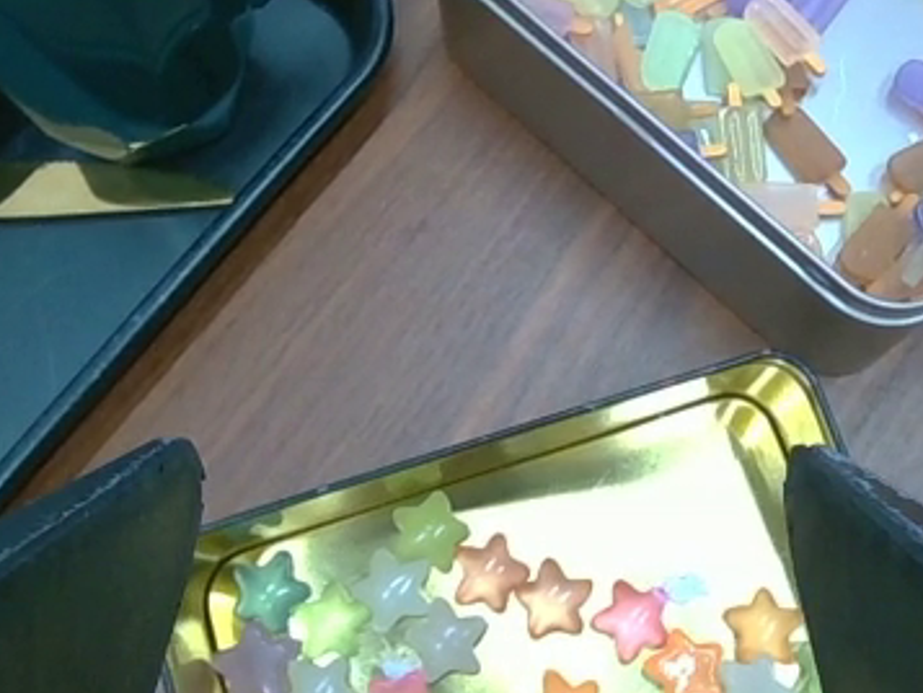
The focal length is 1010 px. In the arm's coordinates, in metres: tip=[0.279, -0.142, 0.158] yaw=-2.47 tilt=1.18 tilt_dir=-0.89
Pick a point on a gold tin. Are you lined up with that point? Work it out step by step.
Gold tin: at (652, 487)
Where the gripper would land if lowered vertically: (523, 558)
Error right in the picture ≈ 0.037 m
Error up in the picture ≈ 0.019 m
Picture right, in the arm's axes = (cos(yaw), sin(yaw)) = (cos(-2.47), sin(-2.47)) = (-0.783, -0.622)
Picture up, in the arm's axes = (-sin(yaw), cos(yaw)) = (0.622, -0.783)
Move = error right × picture right + error up × picture up = 0.037 × (-0.783, -0.622) + 0.019 × (0.622, -0.783) = (-0.017, -0.038) m
New position = tip + move = (0.279, -0.142) + (-0.017, -0.038) = (0.262, -0.180) m
Length of the move = √((-0.017)² + (-0.038)²) = 0.042 m
Lined up (within 0.02 m)? 0.042 ≥ 0.02, so no
